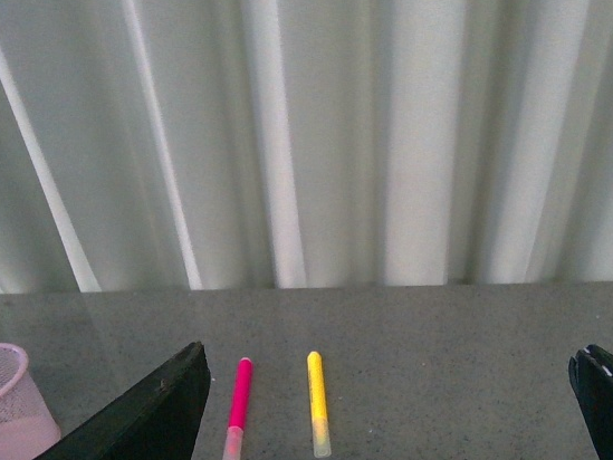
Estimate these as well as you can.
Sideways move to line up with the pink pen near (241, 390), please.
0.121 metres left
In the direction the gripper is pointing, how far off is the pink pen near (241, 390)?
0.260 metres
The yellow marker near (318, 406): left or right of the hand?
left
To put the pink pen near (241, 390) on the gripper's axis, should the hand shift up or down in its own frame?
down
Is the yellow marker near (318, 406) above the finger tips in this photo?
no
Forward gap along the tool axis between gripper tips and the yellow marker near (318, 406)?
0.239 metres
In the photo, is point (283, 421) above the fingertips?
no
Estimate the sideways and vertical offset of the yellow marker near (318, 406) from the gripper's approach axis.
0.038 metres left and 0.286 metres down
